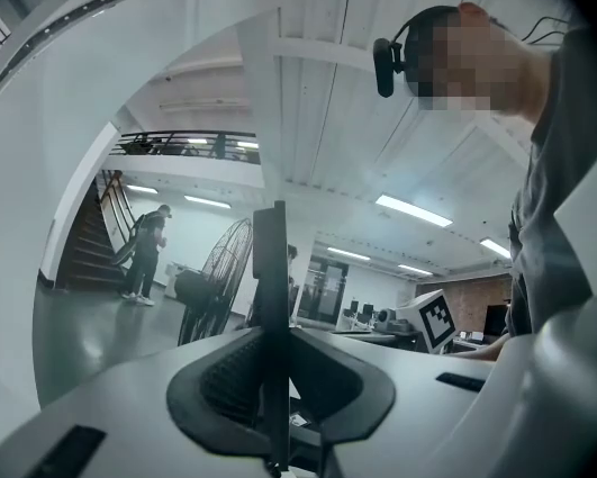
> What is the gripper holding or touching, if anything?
The gripper doesn't appear to be holding anything.
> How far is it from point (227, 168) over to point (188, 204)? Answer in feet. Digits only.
5.3
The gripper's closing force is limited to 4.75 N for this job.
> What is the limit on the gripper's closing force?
4.75 N
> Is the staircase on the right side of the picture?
No, the staircase is on the left side.
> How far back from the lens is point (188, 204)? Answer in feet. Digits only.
11.7
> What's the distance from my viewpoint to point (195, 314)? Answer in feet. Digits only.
2.0
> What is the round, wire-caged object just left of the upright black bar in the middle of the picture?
A large fan
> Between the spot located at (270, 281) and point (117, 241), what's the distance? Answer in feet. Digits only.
14.1
